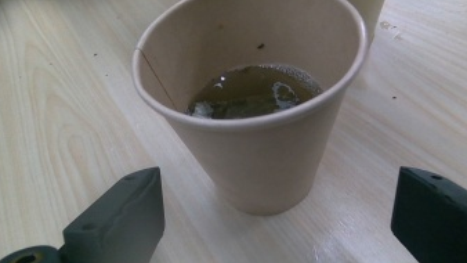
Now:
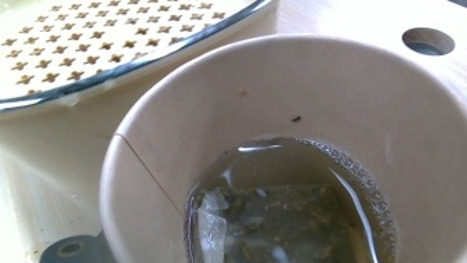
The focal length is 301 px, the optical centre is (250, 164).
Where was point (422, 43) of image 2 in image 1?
out of view
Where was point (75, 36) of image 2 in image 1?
out of view
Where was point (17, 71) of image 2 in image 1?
out of view
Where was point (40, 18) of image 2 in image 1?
out of view
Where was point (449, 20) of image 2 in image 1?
out of view
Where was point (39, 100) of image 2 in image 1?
out of view
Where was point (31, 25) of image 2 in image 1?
out of view
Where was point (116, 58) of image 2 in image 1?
out of view
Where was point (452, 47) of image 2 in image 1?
out of view
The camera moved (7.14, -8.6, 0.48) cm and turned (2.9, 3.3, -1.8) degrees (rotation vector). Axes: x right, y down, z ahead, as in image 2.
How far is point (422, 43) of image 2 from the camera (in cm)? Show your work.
Same point in image 1: out of view, so can't triangulate
Depth: about 31.0 cm
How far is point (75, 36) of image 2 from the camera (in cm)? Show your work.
Same point in image 1: out of view, so can't triangulate
Depth: about 15.1 cm
